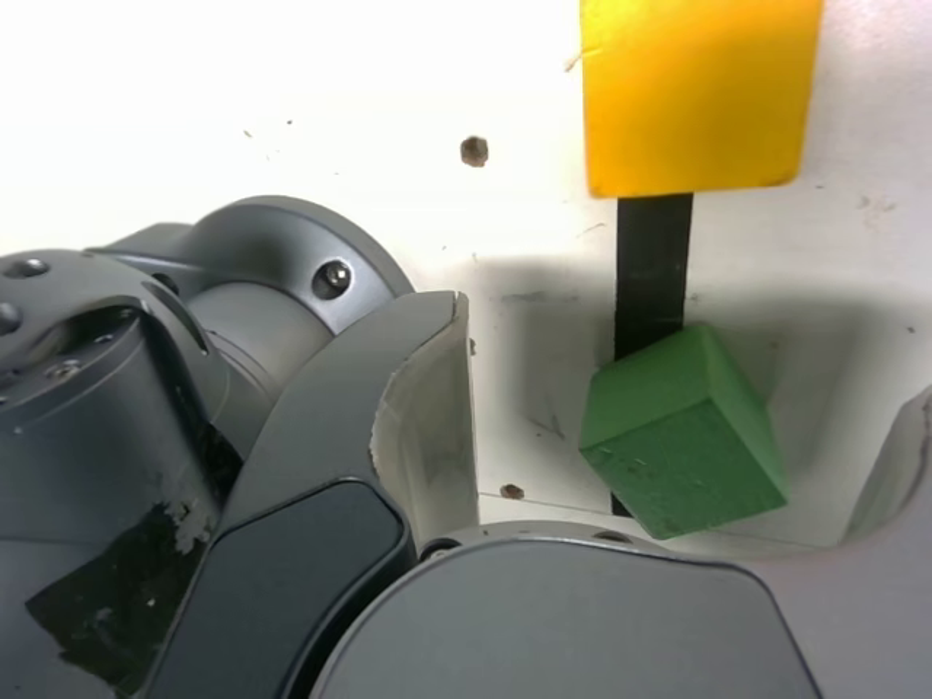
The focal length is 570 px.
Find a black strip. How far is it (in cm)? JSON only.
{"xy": [651, 275], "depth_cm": 16.8}
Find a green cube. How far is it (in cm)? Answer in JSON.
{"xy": [686, 431], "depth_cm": 14.4}
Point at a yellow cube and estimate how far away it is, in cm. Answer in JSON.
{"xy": [698, 89], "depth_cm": 10.5}
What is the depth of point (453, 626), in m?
0.054
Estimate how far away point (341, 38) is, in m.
0.160
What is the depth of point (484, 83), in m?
0.155
